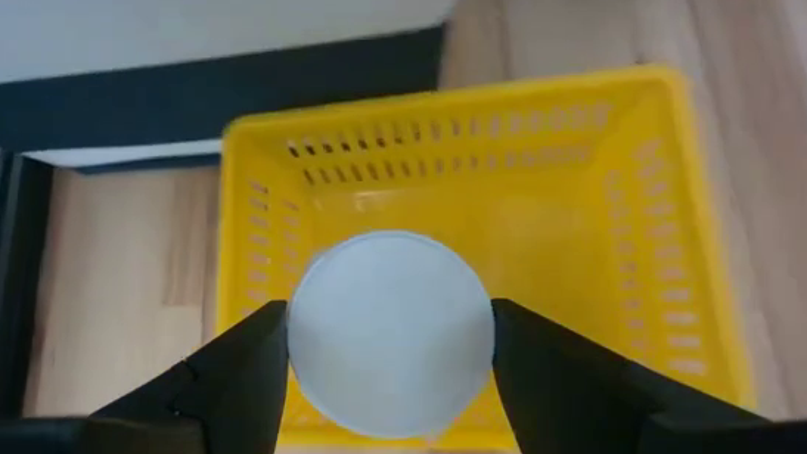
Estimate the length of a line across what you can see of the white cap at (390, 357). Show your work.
Actual size ≈ 4.5 cm
Endpoints: (390, 230), (390, 438)
Size in pixels = 438 − 230 = 208 px
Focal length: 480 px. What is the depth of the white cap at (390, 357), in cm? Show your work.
Distance = focal length × actual size ÷ size in pixels = 480 × 4.5 ÷ 208 = 10.4 cm
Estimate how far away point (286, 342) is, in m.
0.102
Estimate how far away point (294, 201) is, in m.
0.220
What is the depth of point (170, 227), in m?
0.251
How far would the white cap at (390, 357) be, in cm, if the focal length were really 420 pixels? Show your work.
Distance = focal length × actual size ÷ size in pixels = 420 × 4.5 ÷ 208 = 9.1 cm
